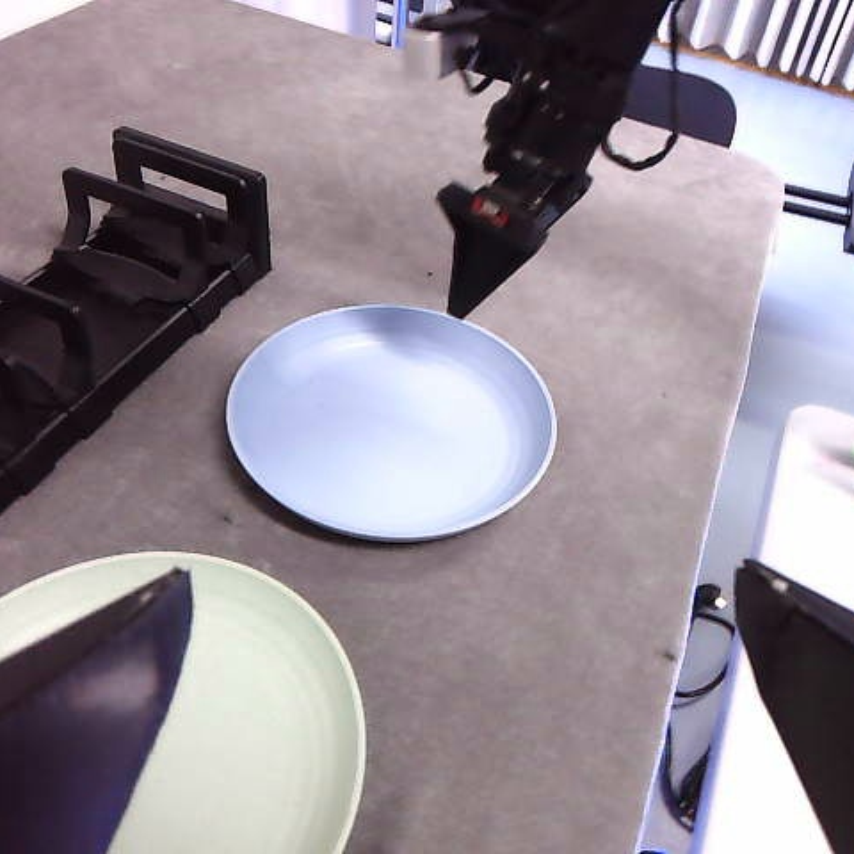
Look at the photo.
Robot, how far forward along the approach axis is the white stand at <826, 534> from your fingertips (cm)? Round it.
roughly 34 cm
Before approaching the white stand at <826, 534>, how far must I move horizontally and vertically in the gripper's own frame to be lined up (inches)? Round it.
9 in right, 6 in down
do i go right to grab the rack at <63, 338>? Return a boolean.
false
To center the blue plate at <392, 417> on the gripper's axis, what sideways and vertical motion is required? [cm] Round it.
5 cm left, 10 cm down
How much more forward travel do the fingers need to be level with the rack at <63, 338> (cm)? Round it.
roughly 34 cm
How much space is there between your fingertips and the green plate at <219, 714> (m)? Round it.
roughly 0.29 m
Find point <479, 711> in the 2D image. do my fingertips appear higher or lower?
higher
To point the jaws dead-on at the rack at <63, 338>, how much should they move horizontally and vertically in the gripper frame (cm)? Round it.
23 cm left, 4 cm down
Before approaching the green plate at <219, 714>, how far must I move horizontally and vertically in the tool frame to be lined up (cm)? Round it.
11 cm left, 18 cm down
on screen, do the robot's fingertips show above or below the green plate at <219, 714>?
above
